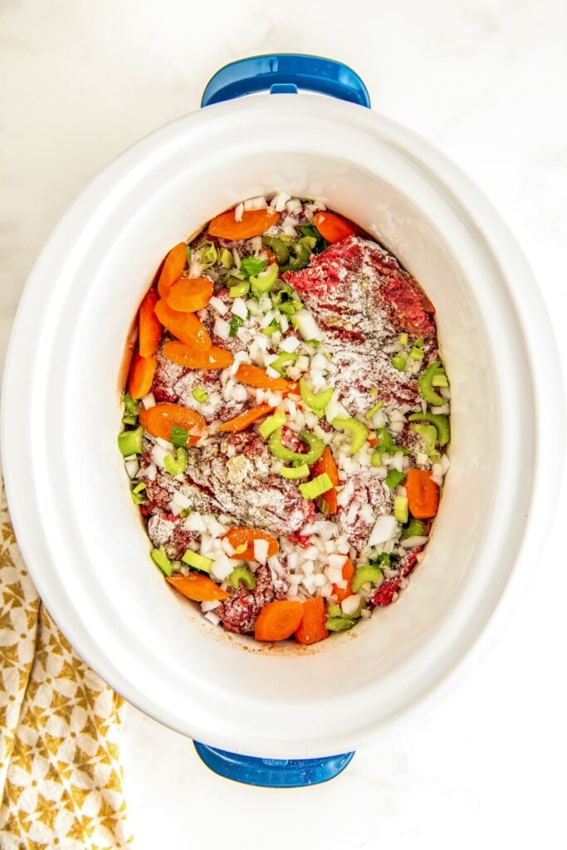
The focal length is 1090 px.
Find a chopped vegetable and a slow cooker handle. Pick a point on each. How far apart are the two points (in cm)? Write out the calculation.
Chopped vegetable: at (198, 356), depth ≈ 63.3 cm
Slow cooker handle: at (285, 77), depth ≈ 58.6 cm
Gap in the image plane ≈ 15.5 cm
Depth gap = 63.3 - 58.6 = 4.7 cm
Distance = sqrt(gap in the image plane^2 + depth gap^2) = sqrt(15.5^2 + 4.7^2) = 16.2 cm
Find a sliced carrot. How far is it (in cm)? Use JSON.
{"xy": [243, 225], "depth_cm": 63.7}
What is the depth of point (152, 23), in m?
0.671
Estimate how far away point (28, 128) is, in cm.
67.4
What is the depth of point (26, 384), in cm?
56.6
